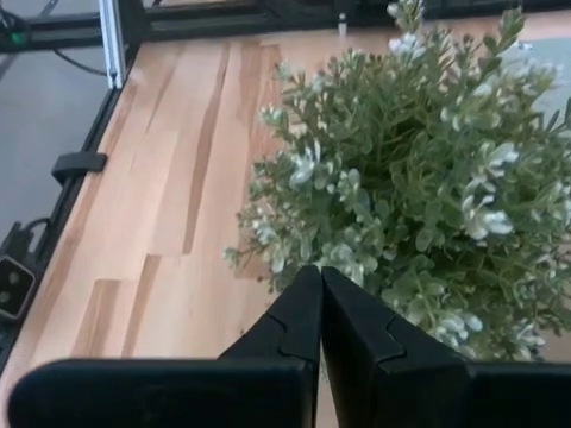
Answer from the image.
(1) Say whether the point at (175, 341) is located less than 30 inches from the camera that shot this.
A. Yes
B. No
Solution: A
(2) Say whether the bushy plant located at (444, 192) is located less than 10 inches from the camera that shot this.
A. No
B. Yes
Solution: B
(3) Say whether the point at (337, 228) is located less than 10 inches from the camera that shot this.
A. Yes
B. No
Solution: A
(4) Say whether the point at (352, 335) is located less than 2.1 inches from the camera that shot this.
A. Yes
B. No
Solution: B
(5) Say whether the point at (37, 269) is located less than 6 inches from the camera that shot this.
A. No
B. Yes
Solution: A
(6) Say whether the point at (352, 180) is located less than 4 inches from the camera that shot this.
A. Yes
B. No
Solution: B
